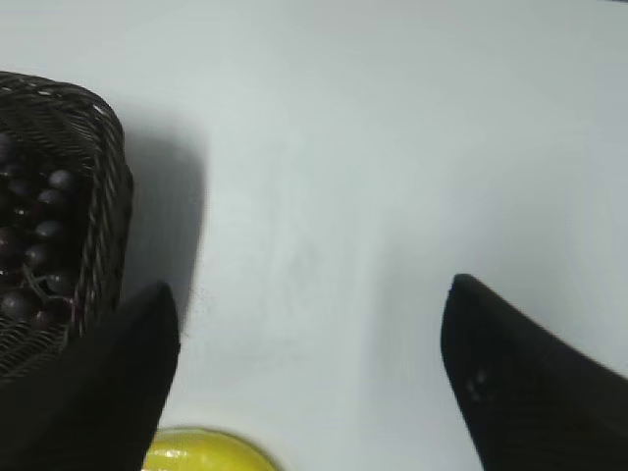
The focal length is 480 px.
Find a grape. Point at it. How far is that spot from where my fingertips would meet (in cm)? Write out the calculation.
Where the fingertips would meet: at (311, 318), depth ≈ 12.1 cm
Grape: at (21, 304), depth ≈ 32.1 cm
Forward = object depth - fingertip depth = 32.1 - 12.1 = 20.0 cm
Right of the fingertips ≈ -19.4 cm
Down from the fingertips ≈ 3.2 cm
Total distance = sqrt(forward^2 + right^2 + down^2) = sqrt(20.0^2 + (-19.4)^2 + 3.2^2) = 28.0 cm
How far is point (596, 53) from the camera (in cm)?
34.2
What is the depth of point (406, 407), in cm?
34.7
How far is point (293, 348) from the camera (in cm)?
35.3
